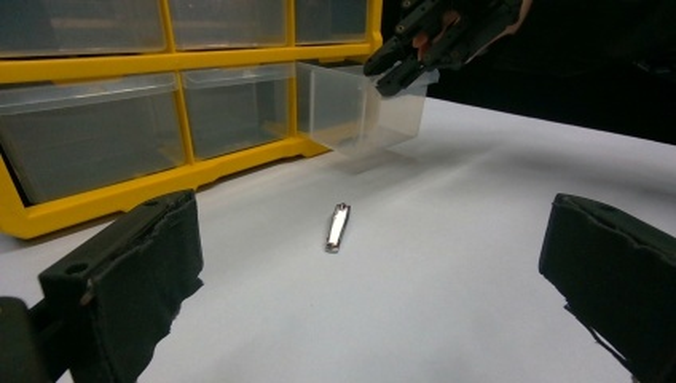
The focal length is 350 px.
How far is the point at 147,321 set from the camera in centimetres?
7.3

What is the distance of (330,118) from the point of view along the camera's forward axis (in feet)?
1.152

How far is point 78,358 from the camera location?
61 millimetres

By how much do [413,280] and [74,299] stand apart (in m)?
0.194

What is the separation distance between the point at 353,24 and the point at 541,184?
275 millimetres

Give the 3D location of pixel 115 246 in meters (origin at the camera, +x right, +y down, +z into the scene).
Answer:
(-0.043, 0.011, 0.066)

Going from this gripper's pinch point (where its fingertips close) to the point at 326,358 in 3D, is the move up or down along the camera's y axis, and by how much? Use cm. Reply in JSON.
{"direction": "down", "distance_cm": 7.5}

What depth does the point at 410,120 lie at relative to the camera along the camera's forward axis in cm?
39.0

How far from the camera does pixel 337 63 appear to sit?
1.325 ft

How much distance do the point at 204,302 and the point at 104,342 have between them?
14.9 cm

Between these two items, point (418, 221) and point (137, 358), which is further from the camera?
point (418, 221)

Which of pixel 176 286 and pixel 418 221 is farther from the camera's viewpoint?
pixel 418 221

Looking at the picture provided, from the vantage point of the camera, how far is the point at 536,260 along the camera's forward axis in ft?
0.799

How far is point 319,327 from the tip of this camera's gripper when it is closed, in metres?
0.101

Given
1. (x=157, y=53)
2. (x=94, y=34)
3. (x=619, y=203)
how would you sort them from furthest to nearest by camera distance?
(x=619, y=203) → (x=157, y=53) → (x=94, y=34)

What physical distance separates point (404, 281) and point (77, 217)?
241 mm

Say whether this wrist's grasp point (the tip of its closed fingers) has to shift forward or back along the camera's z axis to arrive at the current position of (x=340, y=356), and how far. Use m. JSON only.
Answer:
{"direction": "forward", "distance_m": 0.058}

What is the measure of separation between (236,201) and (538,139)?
42.7cm

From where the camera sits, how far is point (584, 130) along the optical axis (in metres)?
0.541

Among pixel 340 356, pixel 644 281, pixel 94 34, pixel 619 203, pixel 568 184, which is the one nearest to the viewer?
pixel 644 281

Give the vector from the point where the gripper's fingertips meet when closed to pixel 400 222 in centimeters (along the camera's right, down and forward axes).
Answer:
(4.2, 1.8, 17.1)

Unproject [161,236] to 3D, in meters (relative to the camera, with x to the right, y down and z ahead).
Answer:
(-0.040, 0.010, 0.078)

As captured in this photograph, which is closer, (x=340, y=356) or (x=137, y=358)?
(x=137, y=358)

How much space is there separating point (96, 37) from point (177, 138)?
0.092 meters

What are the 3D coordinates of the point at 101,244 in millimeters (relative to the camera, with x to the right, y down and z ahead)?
(-46, 10, 67)

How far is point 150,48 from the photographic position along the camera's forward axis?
0.263 meters

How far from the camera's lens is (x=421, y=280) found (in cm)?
22.4
